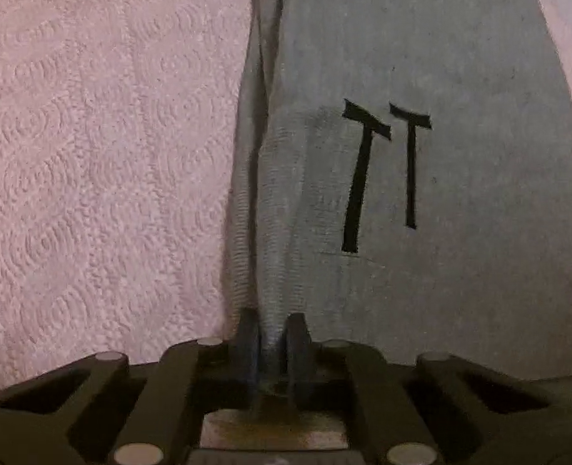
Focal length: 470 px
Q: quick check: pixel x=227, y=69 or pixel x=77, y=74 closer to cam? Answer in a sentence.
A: Pixel x=77, y=74 is closer.
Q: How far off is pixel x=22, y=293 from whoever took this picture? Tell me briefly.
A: Estimated at 0.149 meters.
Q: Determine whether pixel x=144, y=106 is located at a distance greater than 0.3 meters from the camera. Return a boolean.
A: False
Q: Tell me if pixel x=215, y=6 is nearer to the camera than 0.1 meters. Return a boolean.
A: False
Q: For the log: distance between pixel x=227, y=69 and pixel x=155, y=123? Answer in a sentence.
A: My estimate is 0.044 meters.
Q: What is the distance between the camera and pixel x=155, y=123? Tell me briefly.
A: 0.186 meters or so.
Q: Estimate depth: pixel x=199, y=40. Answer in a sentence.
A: I'd say 0.204 meters.
